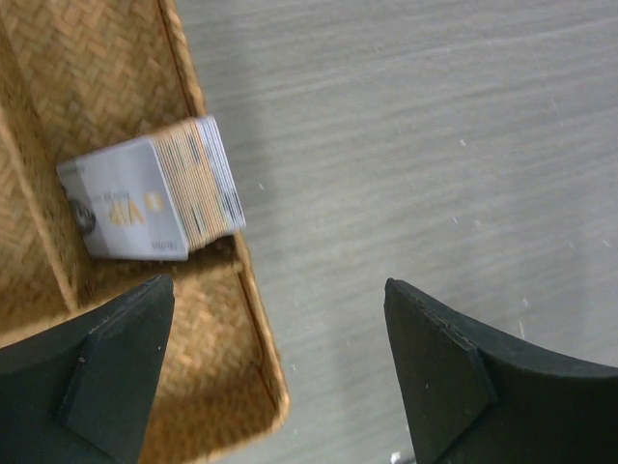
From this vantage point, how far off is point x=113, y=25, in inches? Approx. 8.7 inches
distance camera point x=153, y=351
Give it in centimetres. Approx. 12.3 centimetres
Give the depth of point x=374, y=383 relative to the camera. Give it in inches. Approx. 12.9 inches
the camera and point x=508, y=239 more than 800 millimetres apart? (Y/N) N
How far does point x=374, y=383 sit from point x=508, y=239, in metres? Approx. 0.157 metres
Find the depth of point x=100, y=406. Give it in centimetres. Approx. 8.8 centimetres
